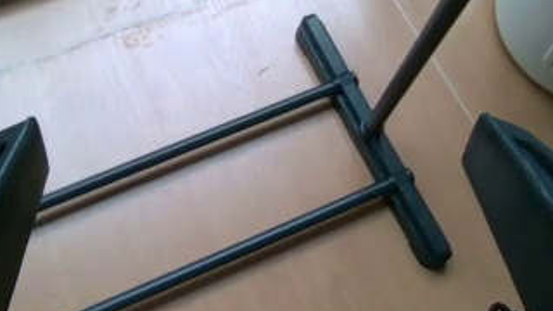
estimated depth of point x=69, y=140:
31 inches
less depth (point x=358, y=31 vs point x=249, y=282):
Point x=249, y=282
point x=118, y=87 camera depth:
32 inches
